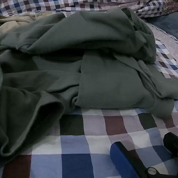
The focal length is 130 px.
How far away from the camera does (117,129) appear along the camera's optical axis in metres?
0.125

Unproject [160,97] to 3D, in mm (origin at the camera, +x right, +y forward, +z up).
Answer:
(88, 143, -7)

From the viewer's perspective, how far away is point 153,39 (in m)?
0.198

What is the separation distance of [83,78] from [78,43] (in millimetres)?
49

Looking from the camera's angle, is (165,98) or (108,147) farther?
(165,98)

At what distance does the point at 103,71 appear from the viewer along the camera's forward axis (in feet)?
0.515

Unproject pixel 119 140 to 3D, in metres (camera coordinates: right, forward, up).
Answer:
(0.030, 0.116, -0.046)

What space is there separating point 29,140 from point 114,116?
0.285ft

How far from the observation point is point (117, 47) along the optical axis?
0.578 ft

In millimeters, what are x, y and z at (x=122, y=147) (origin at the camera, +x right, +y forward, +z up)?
(28, 95, -43)

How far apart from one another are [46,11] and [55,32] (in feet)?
1.690

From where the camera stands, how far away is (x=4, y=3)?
0.469 metres

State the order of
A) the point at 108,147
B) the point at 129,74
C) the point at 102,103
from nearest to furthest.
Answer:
the point at 108,147
the point at 102,103
the point at 129,74

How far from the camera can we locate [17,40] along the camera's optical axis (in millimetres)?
158

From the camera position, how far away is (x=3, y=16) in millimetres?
267

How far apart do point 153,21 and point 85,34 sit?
0.903 m

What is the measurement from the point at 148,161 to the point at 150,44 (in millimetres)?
173

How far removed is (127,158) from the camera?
82 millimetres

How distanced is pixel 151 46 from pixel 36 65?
0.182 metres

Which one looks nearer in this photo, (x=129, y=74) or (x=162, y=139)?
(x=162, y=139)

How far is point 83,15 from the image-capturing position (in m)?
0.165

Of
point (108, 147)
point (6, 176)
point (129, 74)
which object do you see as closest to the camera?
point (6, 176)
